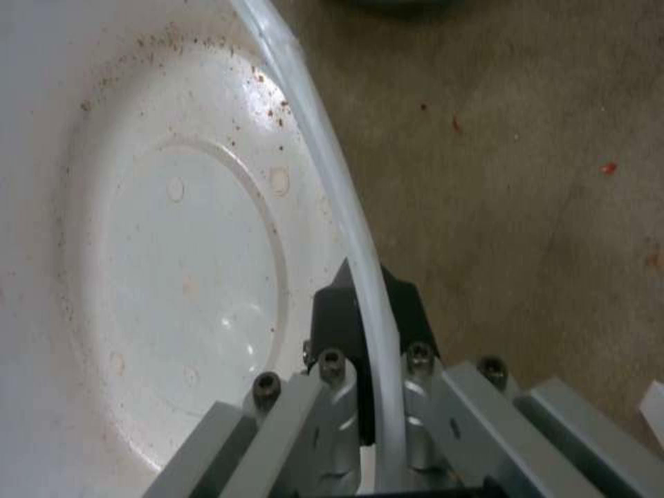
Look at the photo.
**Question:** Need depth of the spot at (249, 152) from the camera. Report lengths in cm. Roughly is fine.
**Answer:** 17cm

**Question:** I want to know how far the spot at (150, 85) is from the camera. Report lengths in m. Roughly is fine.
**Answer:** 0.18m

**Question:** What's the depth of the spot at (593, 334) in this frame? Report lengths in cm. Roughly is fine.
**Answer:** 63cm

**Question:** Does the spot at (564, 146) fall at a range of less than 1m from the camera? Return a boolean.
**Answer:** True

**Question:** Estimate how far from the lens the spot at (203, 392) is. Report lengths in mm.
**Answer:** 197mm

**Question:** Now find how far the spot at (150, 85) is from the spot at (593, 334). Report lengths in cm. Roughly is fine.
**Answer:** 77cm

